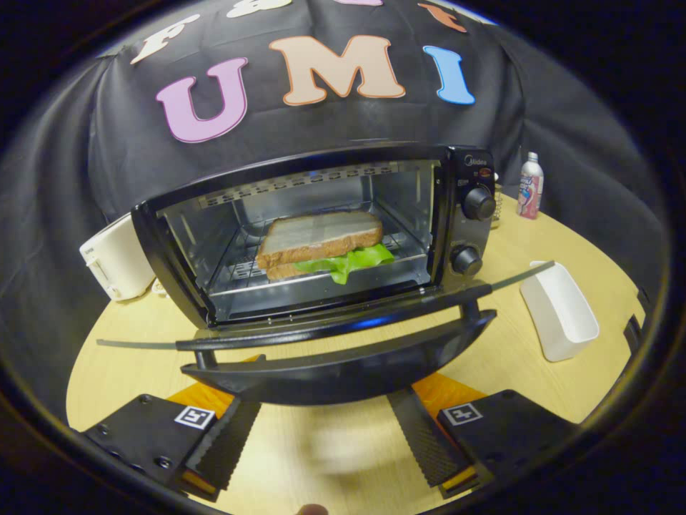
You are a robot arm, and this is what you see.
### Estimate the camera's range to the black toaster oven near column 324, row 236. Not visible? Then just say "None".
Around 21.4 cm.

